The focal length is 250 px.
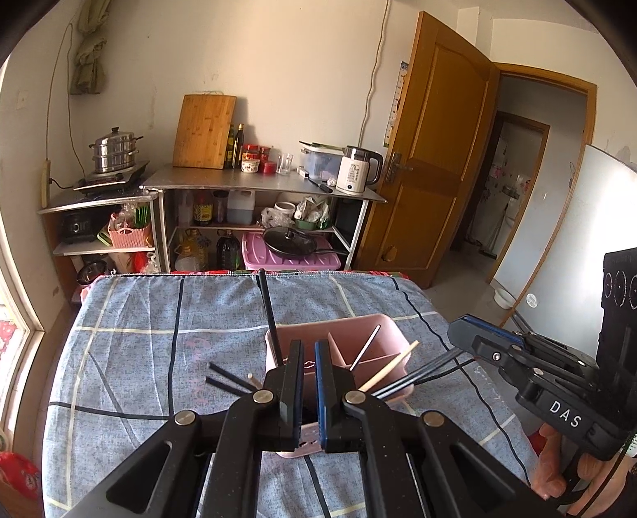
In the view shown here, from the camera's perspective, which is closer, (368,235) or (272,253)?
(272,253)

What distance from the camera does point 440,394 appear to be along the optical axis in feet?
1.136

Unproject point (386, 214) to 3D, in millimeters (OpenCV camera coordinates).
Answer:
(411, -272, 1483)

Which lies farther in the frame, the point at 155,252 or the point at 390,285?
the point at 155,252

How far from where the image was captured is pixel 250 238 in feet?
4.771

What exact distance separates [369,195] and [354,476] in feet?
4.109

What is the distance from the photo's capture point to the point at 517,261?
212.6 centimetres

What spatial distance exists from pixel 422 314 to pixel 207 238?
4.515 feet

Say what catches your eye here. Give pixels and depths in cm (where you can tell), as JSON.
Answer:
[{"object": "black chopstick", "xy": [270, 310]}, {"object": "pink divided utensil holder", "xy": [392, 333], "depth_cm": 27.8}, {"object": "metal stick", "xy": [365, 347]}, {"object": "steamer pot", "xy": [113, 151], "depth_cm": 83.5}, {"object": "wooden door", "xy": [431, 149], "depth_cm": 132.1}, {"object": "kettle", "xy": [357, 170], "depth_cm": 117.4}]

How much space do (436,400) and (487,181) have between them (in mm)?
3404

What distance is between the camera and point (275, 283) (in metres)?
0.519

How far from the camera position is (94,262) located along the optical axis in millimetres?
1035

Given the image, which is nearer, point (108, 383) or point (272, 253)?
point (108, 383)

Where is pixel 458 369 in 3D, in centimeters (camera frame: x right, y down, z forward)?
(27.1, 20.4, 39.9)

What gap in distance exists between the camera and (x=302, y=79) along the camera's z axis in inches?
48.53

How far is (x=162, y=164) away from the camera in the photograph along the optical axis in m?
1.228

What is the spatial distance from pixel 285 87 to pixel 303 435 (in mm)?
1582

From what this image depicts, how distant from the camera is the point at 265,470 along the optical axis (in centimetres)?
20.8
